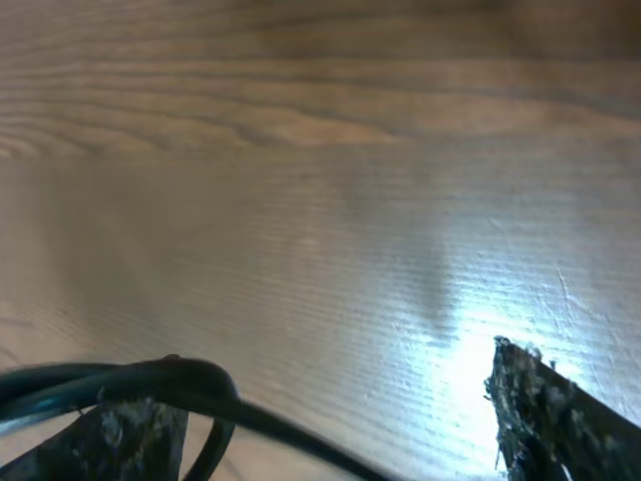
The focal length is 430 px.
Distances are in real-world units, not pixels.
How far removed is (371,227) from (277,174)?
2.55 inches

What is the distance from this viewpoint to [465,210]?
0.623ft

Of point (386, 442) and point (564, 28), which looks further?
point (386, 442)

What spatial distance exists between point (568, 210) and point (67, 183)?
379 millimetres

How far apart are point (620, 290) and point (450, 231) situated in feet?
0.227

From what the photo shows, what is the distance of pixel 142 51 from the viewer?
0.288 m

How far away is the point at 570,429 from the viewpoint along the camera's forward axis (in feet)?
0.225

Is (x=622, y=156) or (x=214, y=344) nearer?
(x=622, y=156)

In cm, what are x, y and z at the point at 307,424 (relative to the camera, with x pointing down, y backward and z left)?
(11.5, -27.2, 0.8)

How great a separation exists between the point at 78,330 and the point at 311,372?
0.906 ft

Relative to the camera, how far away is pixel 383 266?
0.219 metres

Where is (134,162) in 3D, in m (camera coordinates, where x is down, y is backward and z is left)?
(-0.057, -0.317, 0.135)

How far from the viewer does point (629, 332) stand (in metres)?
0.163

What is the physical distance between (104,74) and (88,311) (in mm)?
211

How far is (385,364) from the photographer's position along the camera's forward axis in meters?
0.230

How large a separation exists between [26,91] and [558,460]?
1.520 ft

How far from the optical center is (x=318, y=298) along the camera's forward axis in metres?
0.247

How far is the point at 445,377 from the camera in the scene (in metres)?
0.212

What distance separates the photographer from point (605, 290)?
165 millimetres

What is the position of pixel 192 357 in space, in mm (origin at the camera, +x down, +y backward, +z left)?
(87, -325, 94)

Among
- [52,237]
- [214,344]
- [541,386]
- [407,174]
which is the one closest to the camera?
[541,386]

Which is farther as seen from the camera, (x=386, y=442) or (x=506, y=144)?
(x=386, y=442)

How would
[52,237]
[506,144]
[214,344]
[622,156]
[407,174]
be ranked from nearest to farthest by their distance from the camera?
[622,156]
[506,144]
[407,174]
[214,344]
[52,237]
